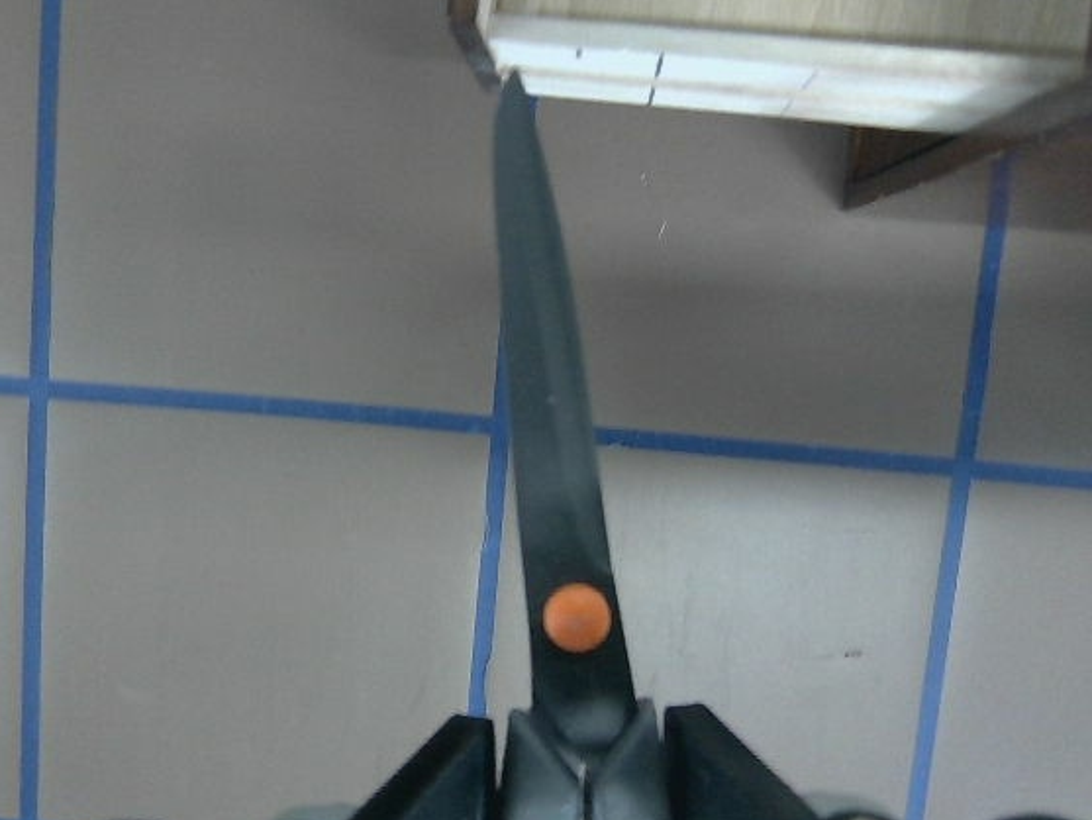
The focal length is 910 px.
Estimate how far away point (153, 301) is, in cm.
46.1
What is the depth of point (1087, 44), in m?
0.257
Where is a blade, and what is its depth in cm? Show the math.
Pixel: (583, 691)
Opposite edges: (499, 109), (591, 751)
Size in the image = √((591 − 499)² + (751 − 109)²) = 649 px
Real size ≈ 11.1 cm
Depth = focal length × real size / size in the image = 910 × 11.1 / 649 = 15.6 cm
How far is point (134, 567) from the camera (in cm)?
47.6
